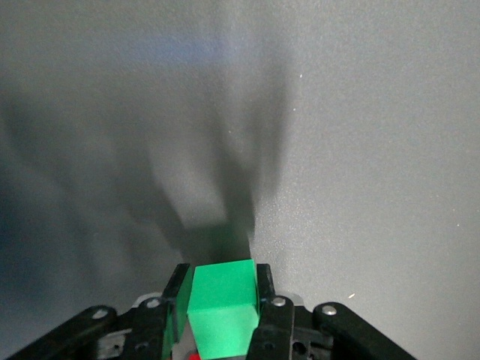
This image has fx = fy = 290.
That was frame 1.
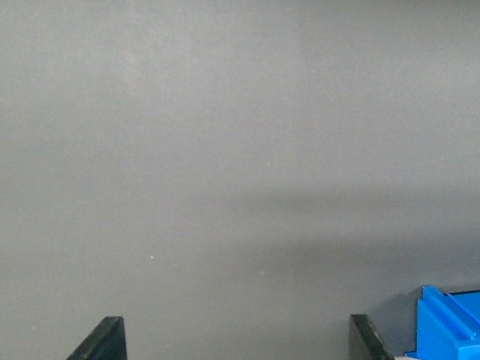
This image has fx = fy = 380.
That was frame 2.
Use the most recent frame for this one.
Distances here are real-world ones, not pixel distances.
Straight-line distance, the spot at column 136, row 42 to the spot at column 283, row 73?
about 7.4 inches
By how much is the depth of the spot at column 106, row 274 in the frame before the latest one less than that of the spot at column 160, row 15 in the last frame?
12.0 inches
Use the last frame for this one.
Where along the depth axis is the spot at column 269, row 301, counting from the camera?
about 22.2 inches
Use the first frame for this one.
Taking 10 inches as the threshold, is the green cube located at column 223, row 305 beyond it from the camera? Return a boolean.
false
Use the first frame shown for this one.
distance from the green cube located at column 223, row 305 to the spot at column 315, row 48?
about 5.0 inches
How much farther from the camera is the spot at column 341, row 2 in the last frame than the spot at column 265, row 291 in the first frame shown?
14.1 inches
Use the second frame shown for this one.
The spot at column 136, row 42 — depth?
about 19.5 inches
